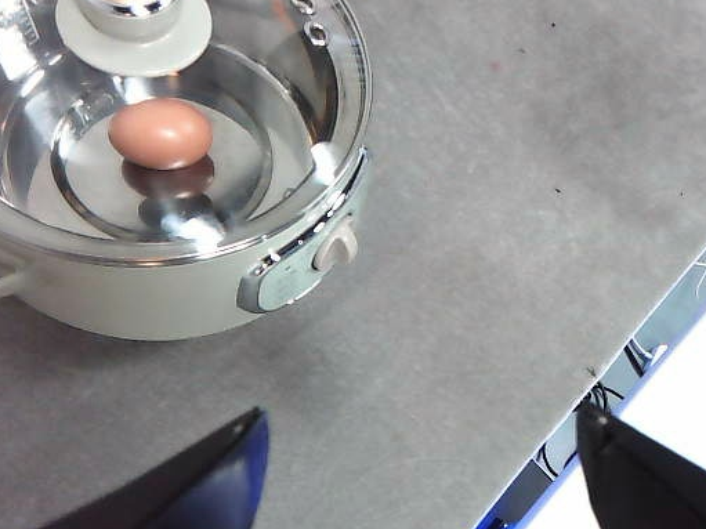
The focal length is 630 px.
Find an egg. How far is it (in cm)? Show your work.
Location: (160, 133)
Edge pixels: (160, 98), (160, 169)
Size in the image = 169 - 98 = 71 px
Physical size ≈ 4.2 cm
Depth = focal length × physical size / size in the image = 630 × 4.2 / 71 = 37.3 cm
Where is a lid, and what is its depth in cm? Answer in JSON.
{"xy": [278, 83], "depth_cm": 44.2}
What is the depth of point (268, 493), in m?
0.400
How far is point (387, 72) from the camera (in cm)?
53.8
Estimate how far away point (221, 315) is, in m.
0.365
